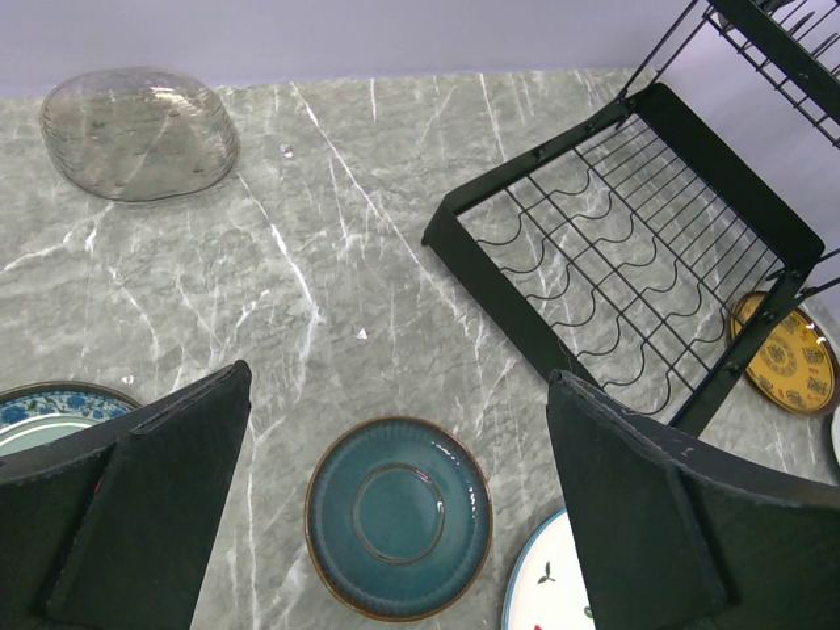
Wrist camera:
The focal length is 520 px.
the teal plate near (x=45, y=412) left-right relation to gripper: Left.
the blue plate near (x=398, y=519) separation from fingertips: 262 millimeters.
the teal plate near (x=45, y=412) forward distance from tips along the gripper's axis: 79 millimeters.
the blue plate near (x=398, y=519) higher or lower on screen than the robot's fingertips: Lower.
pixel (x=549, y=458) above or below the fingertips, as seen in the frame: Below.
